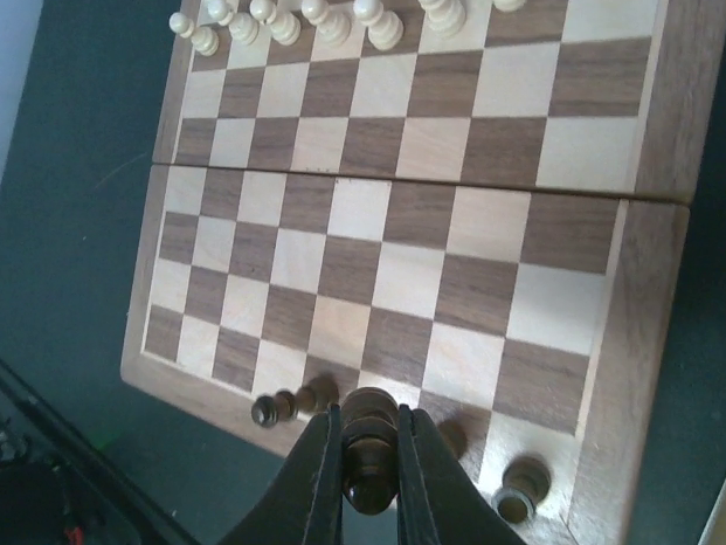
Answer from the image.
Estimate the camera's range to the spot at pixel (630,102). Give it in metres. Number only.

0.166

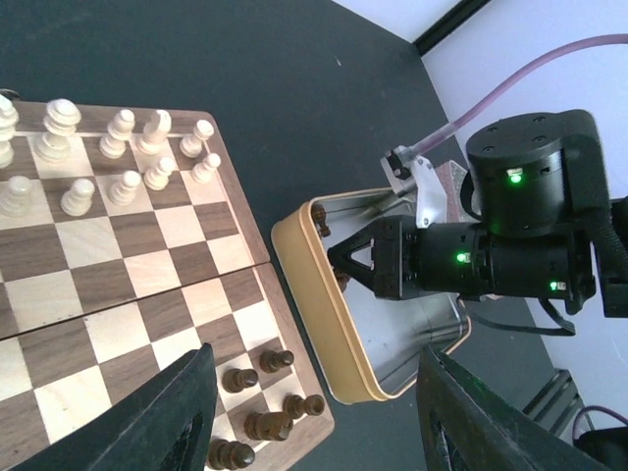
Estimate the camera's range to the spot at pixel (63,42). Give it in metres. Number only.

0.299

